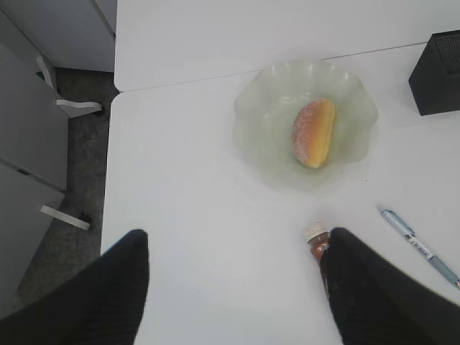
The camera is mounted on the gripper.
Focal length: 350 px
**Question:** If only the white cap at (x=318, y=228) can be moved, which way, left or right, should it go in the camera image to line up with the gripper? Answer in JSON.
**Answer:** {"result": "left"}

**Question:** Camera's-eye view: which sideways move, right or left, would risk hitting the white cap at (x=318, y=228)? Answer in JSON.
**Answer:** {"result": "right"}

